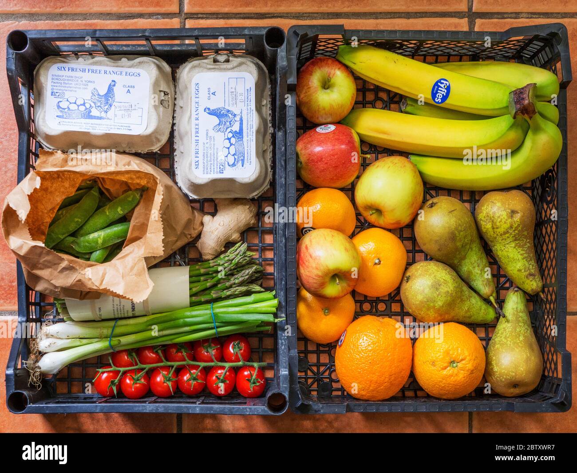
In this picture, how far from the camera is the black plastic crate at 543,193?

In camera coordinates, the black plastic crate at 543,193 has a depth of 0.664 m.

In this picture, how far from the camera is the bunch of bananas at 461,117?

In camera coordinates, the bunch of bananas at 461,117 has a depth of 0.664 m.

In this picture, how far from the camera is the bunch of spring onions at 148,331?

In camera coordinates, the bunch of spring onions at 148,331 has a depth of 0.628 m.

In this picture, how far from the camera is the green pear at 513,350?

In camera coordinates, the green pear at 513,350 has a depth of 0.632 m.

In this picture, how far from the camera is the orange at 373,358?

In camera coordinates, the orange at 373,358 has a depth of 0.595 m.

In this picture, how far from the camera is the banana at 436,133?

In camera coordinates, the banana at 436,133 has a depth of 0.640 m.

